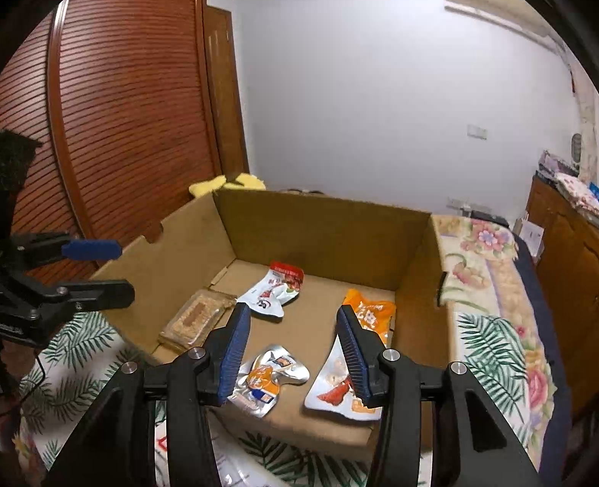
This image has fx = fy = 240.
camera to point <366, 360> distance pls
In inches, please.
About 3 inches.
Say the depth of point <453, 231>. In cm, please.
About 90 centimetres.
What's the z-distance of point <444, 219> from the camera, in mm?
About 958 millimetres.
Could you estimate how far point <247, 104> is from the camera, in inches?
About 72 inches.
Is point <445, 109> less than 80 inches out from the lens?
Yes.
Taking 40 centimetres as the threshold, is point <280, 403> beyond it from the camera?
No.
